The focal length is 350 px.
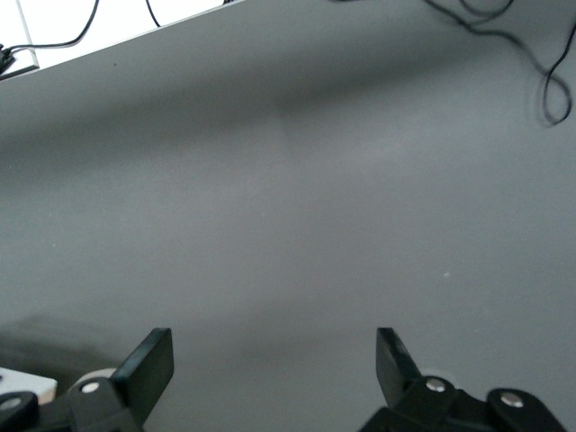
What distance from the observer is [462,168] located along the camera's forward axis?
1.752 feet

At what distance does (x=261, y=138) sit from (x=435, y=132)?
0.27 metres

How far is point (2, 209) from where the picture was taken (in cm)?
63.1

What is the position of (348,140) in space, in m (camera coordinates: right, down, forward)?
(0.092, -0.121, 0.550)

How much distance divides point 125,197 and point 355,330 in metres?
0.45

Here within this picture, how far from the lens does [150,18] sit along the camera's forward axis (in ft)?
1.88

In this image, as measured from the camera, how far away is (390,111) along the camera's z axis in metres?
0.54

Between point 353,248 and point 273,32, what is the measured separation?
0.37m

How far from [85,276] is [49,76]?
357 millimetres

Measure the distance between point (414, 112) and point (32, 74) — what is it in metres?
0.65

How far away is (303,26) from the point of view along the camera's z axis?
544mm

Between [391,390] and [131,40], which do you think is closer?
[391,390]

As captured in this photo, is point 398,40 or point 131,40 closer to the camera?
point 398,40

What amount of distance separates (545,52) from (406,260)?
0.37 m

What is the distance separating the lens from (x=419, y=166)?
54.1 cm

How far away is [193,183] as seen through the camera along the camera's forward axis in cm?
58.5

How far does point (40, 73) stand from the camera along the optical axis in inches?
23.63

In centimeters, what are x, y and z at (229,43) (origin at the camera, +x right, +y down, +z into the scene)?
(-9.9, -28.1, 55.9)

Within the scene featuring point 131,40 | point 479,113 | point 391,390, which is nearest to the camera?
point 391,390

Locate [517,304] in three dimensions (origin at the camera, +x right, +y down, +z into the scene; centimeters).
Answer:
(35.7, 13.7, 54.1)

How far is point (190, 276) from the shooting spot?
0.60m

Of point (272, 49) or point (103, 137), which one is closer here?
point (272, 49)

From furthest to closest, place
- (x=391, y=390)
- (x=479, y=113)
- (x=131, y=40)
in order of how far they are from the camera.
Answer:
(x=131, y=40) > (x=479, y=113) > (x=391, y=390)
